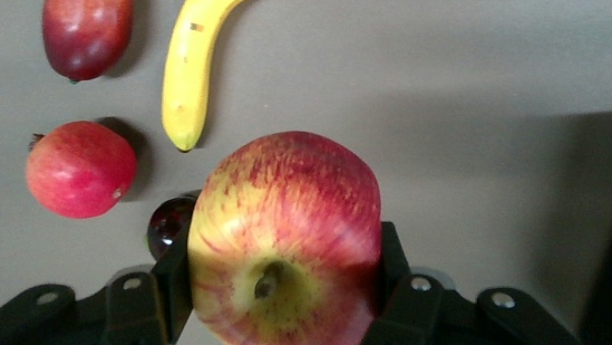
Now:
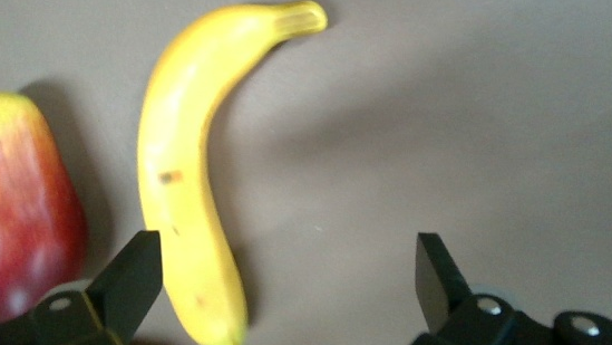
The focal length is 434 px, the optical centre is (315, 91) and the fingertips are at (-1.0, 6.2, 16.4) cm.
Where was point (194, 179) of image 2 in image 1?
[209, 35]
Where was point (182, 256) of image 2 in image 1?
[182, 77]
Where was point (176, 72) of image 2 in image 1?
out of view
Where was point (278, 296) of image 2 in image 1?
[225, 129]
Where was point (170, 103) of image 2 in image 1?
out of view
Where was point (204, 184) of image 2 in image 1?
[212, 42]
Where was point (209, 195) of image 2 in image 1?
[212, 50]
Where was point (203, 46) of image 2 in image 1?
out of view
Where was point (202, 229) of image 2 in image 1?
[200, 66]
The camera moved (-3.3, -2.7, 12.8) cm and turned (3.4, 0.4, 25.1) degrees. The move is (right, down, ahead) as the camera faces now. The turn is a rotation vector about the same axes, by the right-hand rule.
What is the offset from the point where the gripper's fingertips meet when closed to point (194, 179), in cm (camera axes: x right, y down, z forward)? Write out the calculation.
Same point in image 1: (209, 35)
Lens distortion: small
Corrected for the turn = (209, 35) rotated by (-3.4, -0.4, -25.1) degrees = (198, 111)
Parallax in y = 111 - 179 = -68 px
Pixels from centre = 111 - 91 = 20 px
Depth = (focal length × move down - pixels from centre × move ahead) / parallax = (434 × (-2.7) - 20 × 12.8) / (-68) = (-1171.8 - 256) / (-68) = -1427.8 / (-68) = 21.0 cm
Right of the camera = (x - centre x) × depth / focal length = (194 - 315) × 21.0 / 434 = -5.9 cm
Down from the camera = (y - centre y) × depth / focal length = (179 - 91) × 21.0 / 434 = 4.3 cm
From the fingertips = (right, down, depth) - fingertips = (-5.9, 4.3, 21.0) - (-1.0, 6.2, 16.4) = (-4.9, -1.9, 4.6) cm
Between the fingers? no
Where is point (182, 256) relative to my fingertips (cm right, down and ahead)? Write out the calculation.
Same point in image 1: (182, 77)
Lens distortion: small
Corrected for the turn = (182, 77) rotated by (-3.4, -0.4, -25.1) degrees = (190, 161)
Parallax in y = 161 - 256 = -95 px
Pixels from centre = 161 - 91 = 70 px
Depth = (focal length × move down - pixels from centre × move ahead) / parallax = (434 × (-2.7) - 70 × 12.8) / (-95) = (-1171.8 - 896) / (-95) = -2067.8 / (-95) = 21.8 cm
Right of the camera = (x - centre x) × depth / focal length = (182 - 315) × 21.8 / 434 = -6.7 cm
Down from the camera = (y - centre y) × depth / focal length = (256 - 91) × 21.8 / 434 = 8.3 cm
From the fingertips = (right, down, depth) - fingertips = (-6.7, 8.3, 21.8) - (-1.0, 6.2, 16.4) = (-5.7, 2.1, 5.4) cm
Between the fingers? no
